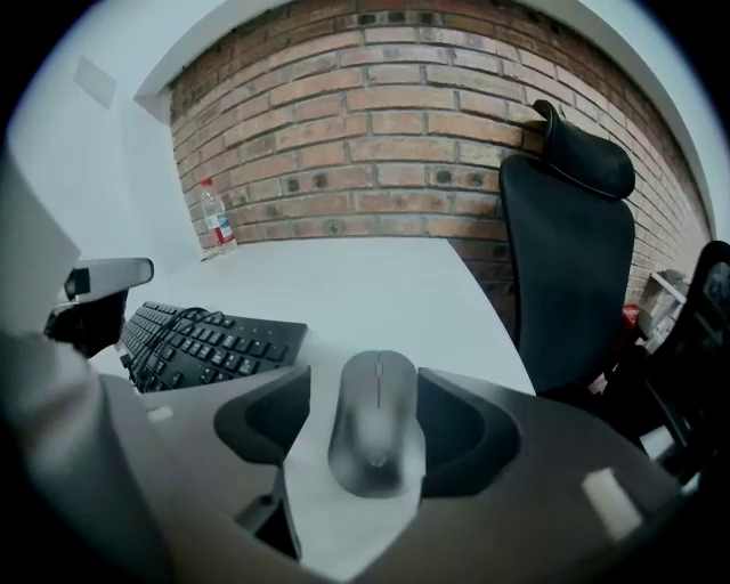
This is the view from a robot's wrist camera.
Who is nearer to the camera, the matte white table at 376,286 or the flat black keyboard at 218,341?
The flat black keyboard is in front.
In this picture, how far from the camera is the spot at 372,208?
About 40.1 cm from the camera.
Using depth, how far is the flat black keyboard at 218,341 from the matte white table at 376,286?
21.3 cm or so.
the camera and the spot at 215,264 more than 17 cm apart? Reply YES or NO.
YES.
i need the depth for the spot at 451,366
Close to 14.5 cm.
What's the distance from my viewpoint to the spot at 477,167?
Roughly 30.3 cm from the viewpoint.
